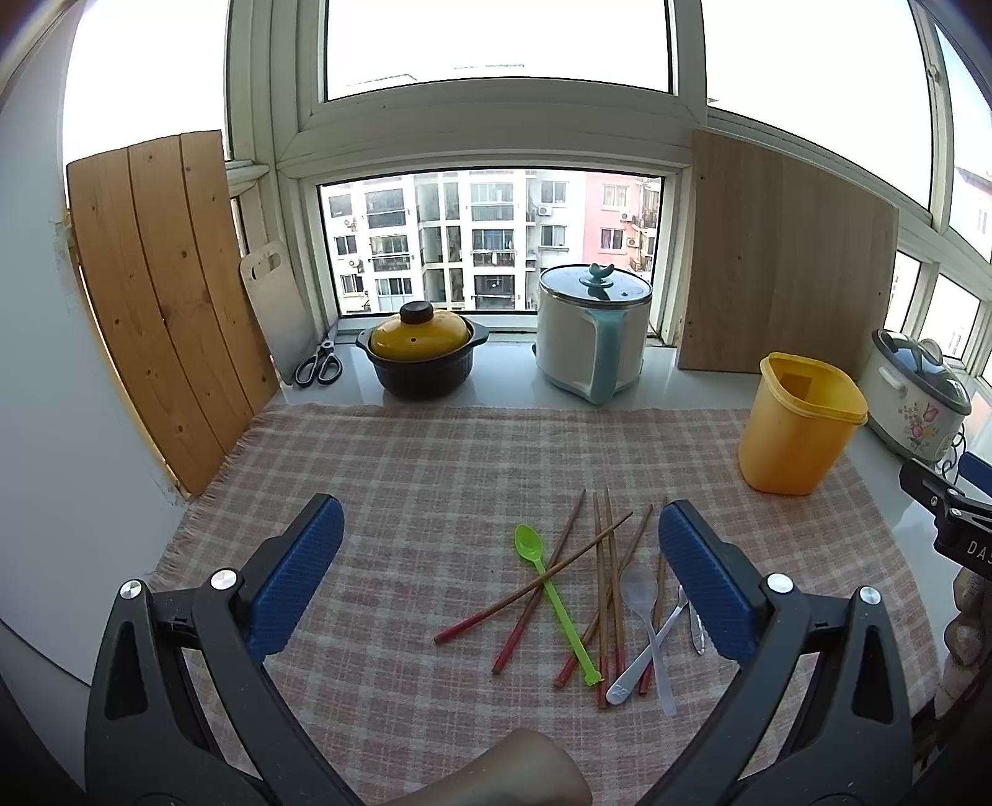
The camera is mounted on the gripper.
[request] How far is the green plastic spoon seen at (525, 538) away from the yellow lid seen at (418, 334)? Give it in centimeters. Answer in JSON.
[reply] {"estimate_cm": 30.7}
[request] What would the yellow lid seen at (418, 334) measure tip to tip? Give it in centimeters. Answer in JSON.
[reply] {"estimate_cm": 14.3}
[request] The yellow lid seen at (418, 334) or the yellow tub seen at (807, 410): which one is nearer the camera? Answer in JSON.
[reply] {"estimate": "yellow tub"}
